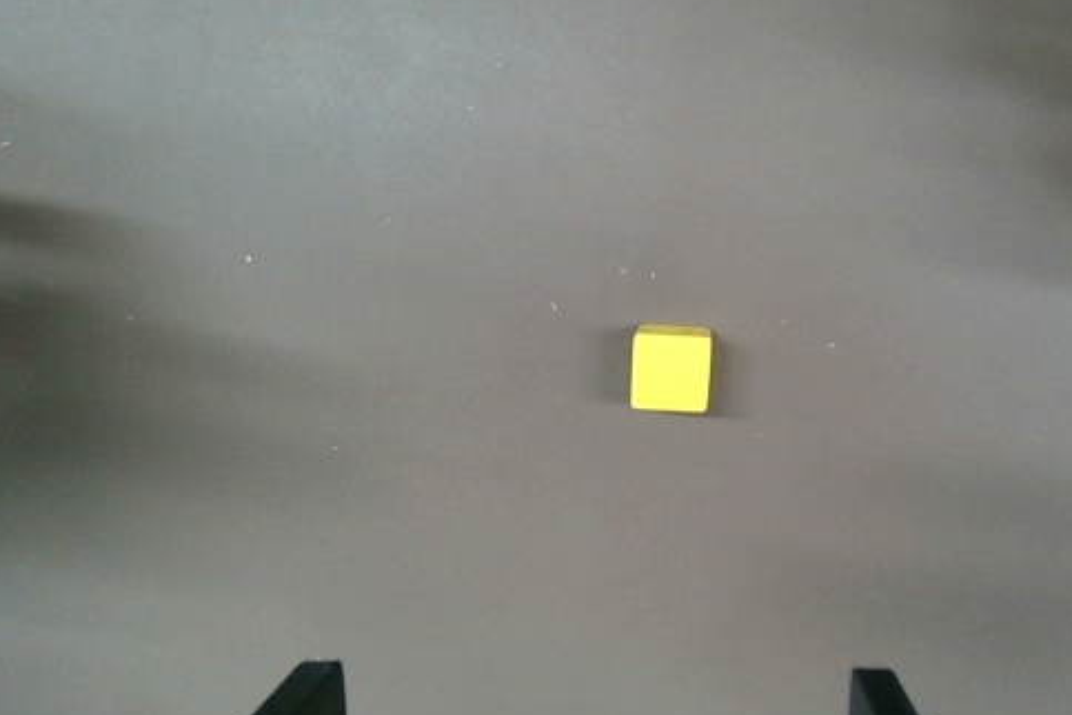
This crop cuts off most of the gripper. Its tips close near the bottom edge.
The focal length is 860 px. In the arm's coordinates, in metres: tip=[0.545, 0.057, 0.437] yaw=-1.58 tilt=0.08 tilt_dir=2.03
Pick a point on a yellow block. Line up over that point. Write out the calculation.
Yellow block: pixel (671, 367)
Spot straight below the gripper: (683, 376)
Gap right in the image ≈ -0.008 m
Gap up in the image ≈ 0.006 m
Image right, in the arm's axes = (cos(yaw), sin(yaw)) = (cos(-1.58), sin(-1.58)) = (-0.009, -1.000)
Image up, in the arm's axes = (-sin(yaw), cos(yaw)) = (1.000, -0.009)
Move = gap right * image right + gap up * image up = -0.008 * (-0.009, -1.000) + 0.006 * (1.000, -0.009) = (0.006, 0.008) m
Goal = tip + move = (0.545, 0.057) + (0.006, 0.008) = (0.551, 0.065) m
Length of the move = sqrt(0.006^2 + 0.008^2) = 0.010 m
Lined up to begin with (within 0.02 m)? 0.010 < 0.02, so yes
